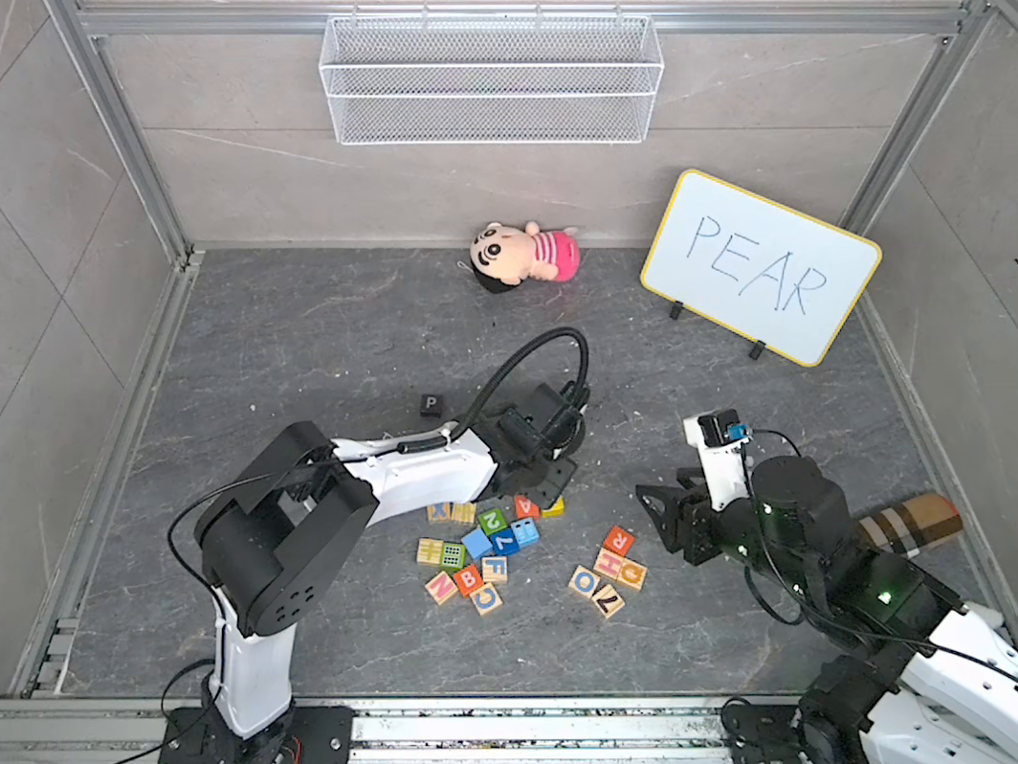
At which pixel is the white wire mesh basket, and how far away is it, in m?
(582, 89), 0.955 m
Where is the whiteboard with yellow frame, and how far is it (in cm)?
(788, 280), 102.5 cm
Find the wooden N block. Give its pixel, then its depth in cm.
(443, 587), 84.9 cm
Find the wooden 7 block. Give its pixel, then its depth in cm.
(608, 600), 83.7 cm
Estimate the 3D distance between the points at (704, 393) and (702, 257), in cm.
20.9
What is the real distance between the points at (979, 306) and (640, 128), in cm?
52.7
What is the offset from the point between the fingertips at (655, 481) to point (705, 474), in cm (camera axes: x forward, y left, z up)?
-9.5, -2.5, 3.0
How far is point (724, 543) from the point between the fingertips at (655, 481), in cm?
12.0
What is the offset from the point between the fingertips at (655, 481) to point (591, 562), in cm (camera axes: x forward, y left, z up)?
9.5, 5.7, -12.6
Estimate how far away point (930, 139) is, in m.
1.067
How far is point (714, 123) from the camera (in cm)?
108.6
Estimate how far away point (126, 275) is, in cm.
111.0
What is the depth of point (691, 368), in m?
1.075
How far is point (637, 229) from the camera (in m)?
1.232
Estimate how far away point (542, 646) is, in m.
0.822
